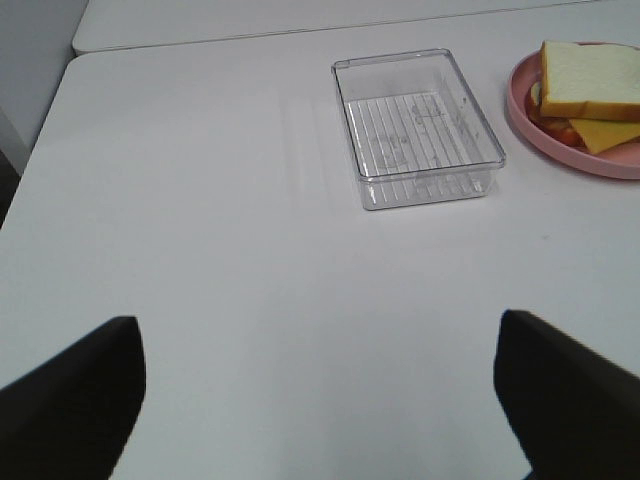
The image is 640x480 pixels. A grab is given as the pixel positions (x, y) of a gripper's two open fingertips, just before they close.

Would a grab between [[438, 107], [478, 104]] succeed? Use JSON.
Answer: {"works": true}

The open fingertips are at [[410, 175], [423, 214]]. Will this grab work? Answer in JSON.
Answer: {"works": true}

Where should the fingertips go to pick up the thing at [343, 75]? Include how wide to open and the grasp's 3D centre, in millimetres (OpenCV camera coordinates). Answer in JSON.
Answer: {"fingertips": [[439, 115], [485, 110]], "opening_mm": 50, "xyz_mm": [153, -112, 526]}

